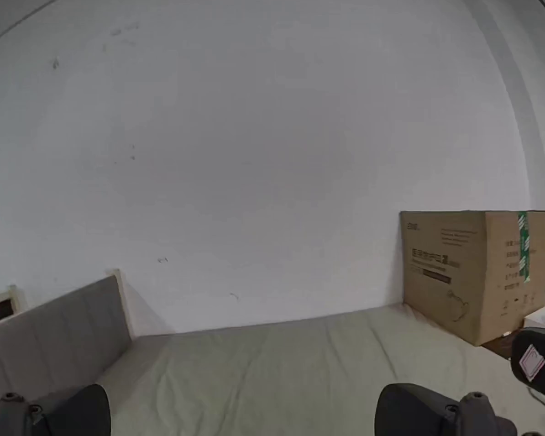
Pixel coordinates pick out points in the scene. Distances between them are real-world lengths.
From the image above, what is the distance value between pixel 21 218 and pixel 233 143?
4.549 feet

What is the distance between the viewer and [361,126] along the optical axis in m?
1.295

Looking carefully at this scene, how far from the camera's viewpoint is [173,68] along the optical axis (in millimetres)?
1213

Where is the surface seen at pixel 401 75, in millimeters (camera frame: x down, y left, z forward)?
(-875, -770, 1311)

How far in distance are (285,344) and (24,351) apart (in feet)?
3.094

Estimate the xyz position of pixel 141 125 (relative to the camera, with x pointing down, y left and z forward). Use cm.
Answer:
(-50.7, 65.5, 119.5)

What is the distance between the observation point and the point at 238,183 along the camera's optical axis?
1.236 m

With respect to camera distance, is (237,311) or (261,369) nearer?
(261,369)

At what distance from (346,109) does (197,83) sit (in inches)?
30.33

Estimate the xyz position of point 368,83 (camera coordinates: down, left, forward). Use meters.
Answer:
(-0.766, -0.539, 1.299)

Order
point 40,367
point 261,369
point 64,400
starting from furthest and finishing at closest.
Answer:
point 261,369, point 40,367, point 64,400

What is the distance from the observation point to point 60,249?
3.701 ft

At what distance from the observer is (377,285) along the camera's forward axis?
129.2 centimetres

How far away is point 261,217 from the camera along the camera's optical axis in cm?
124.2

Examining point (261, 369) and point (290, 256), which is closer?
point (261, 369)

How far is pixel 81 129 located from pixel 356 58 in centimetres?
158.0

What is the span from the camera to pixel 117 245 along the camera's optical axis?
1.167 metres

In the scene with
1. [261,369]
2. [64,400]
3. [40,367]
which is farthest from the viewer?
[261,369]

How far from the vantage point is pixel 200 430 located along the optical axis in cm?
48.1

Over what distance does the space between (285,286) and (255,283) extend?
15.1 centimetres

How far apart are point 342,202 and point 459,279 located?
0.657 metres

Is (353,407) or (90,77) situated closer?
(353,407)

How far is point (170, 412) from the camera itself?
1.797ft
